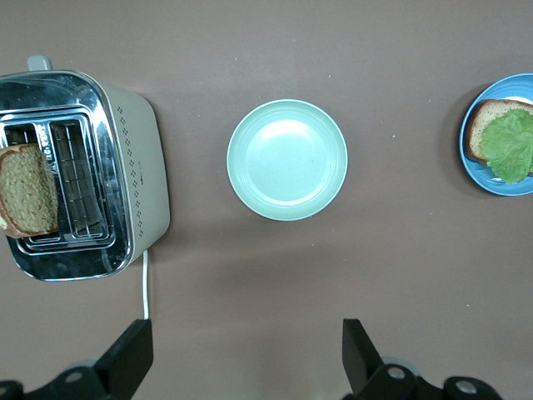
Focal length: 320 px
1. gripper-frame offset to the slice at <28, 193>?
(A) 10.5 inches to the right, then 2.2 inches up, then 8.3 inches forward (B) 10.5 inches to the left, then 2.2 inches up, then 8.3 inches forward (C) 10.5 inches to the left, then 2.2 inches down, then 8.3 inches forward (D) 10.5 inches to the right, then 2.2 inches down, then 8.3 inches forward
(B)
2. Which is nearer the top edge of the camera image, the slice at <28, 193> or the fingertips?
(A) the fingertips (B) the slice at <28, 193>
(B)
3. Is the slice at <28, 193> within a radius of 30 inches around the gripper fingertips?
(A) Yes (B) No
(A)
